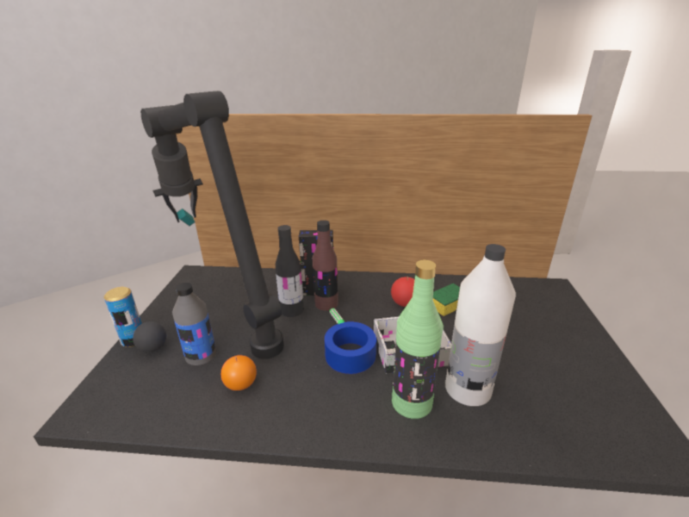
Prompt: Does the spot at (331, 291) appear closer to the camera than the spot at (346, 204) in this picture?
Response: Yes.

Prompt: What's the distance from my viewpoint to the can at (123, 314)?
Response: Approx. 848 millimeters.

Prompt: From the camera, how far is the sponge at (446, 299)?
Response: Approx. 978 millimeters.

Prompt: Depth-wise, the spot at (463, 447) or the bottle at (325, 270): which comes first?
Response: The spot at (463, 447).

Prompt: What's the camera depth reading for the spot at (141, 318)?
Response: Approx. 986 millimeters.

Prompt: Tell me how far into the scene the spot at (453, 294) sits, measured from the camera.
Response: Approx. 997 millimeters.

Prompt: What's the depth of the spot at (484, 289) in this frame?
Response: Approx. 630 millimeters.

